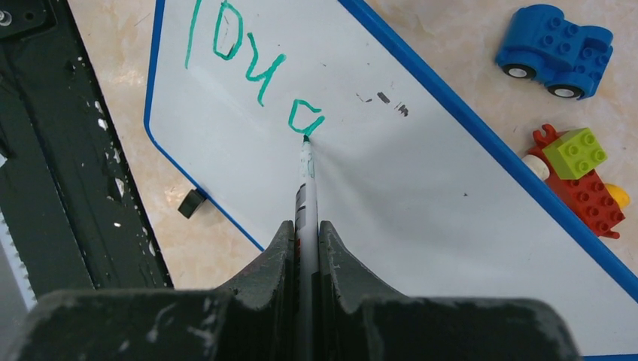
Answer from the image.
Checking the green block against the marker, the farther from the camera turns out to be the green block.
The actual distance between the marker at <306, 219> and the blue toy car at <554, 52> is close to 28 centimeters.
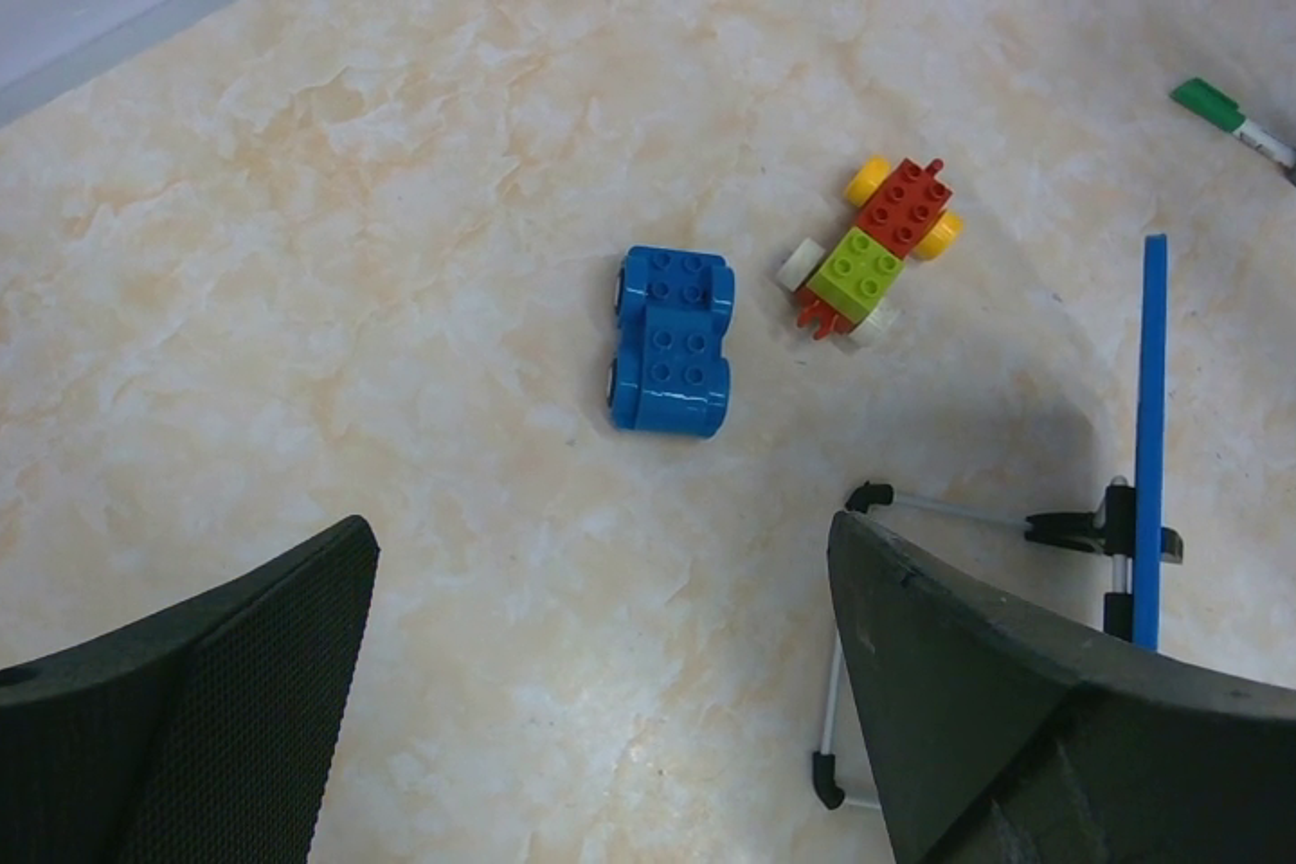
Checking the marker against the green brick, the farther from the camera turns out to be the marker.
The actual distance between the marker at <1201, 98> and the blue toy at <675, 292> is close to 35 centimeters.
